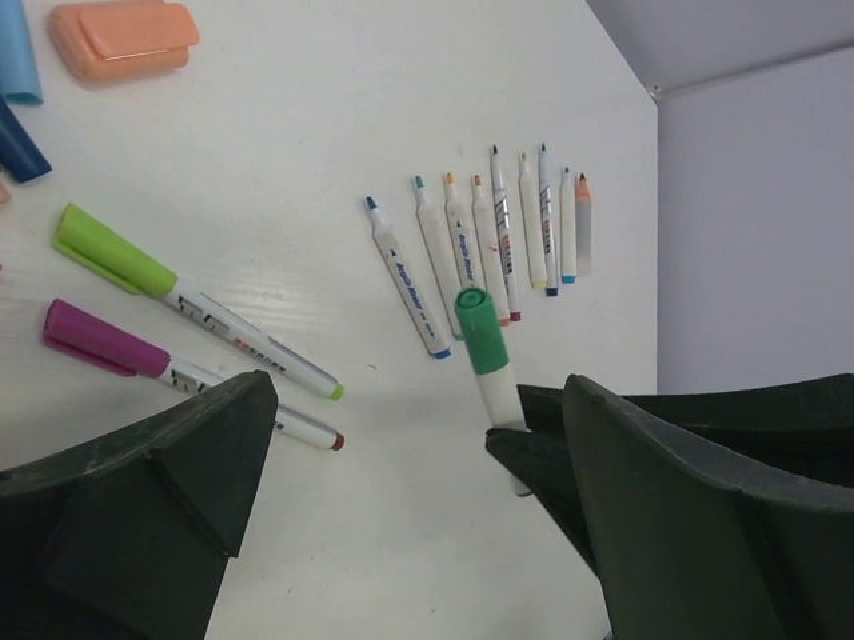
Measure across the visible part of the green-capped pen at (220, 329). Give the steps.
Real size ≈ 12.4 cm
Edges: (60, 223), (313, 391)
Size in the image = sqrt((313 - 60)^2 + (391 - 223)^2) = 304 px
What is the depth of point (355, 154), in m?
0.284
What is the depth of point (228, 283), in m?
0.223
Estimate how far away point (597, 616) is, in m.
0.566
